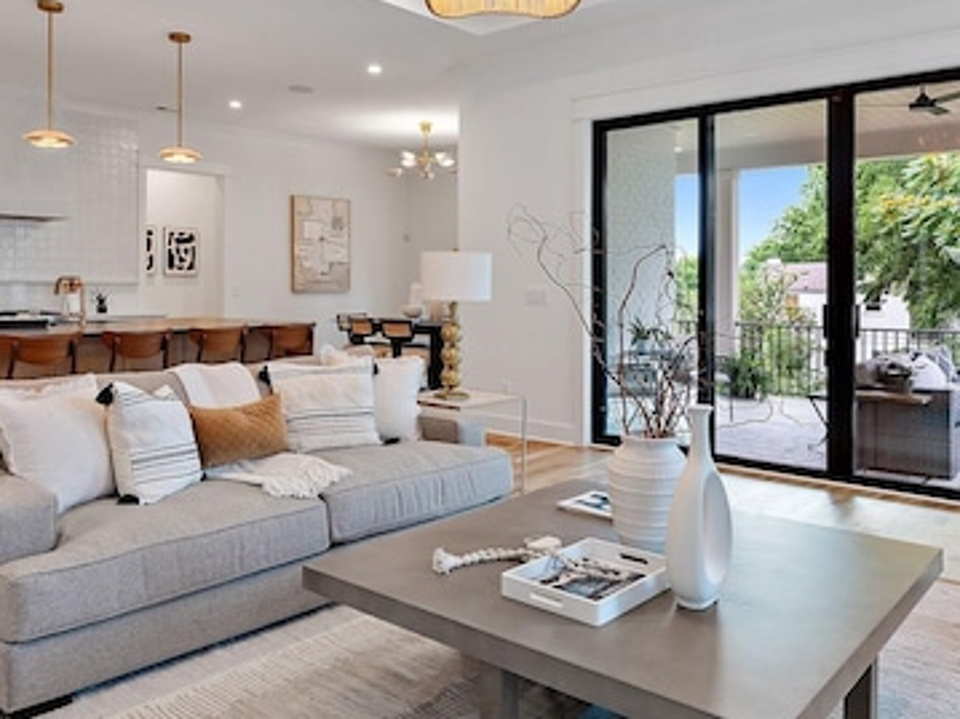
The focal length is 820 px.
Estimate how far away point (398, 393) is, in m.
3.848
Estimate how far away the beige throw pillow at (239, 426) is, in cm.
312.9
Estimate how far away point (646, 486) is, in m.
2.248
